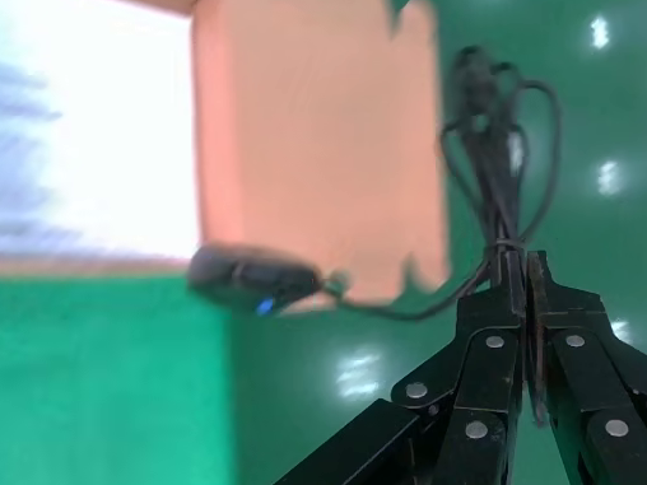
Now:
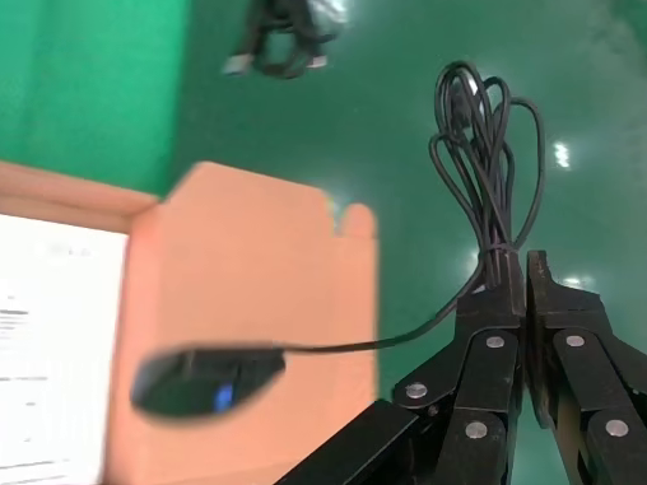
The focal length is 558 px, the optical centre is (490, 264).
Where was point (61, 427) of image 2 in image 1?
[153, 203]
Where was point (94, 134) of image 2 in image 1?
out of view
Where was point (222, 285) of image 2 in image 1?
[287, 76]
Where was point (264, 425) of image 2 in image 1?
[339, 219]
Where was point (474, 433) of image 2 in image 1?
on the gripper
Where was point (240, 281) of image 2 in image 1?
[304, 74]
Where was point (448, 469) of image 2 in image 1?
on the gripper
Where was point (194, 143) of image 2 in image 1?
out of view
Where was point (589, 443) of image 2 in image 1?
on the gripper
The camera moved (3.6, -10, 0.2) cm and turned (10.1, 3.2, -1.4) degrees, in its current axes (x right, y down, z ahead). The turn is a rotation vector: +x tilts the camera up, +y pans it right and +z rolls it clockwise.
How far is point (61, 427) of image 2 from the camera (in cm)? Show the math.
Same point in image 1: (153, 203)
Lens distortion: small
Without the rotation = (153, 203) rotated by (-10.1, -3.2, 1.4) degrees = (111, 292)
Disparity in y = 292 - 427 = -135 px
Pixels from centre = 292 - 264 = 28 px
Depth = (focal length * move down - pixels from centre * move ahead) / disparity = (558 * (-10) - 28 * 0.2) / (-135) = (-5580 - 5.6) / (-135) = -5585.6 / (-135) = 41.4 cm
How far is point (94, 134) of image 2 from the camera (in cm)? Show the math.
Same point in image 1: out of view, so can't triangulate
Estimated depth ≈ 46.9 cm
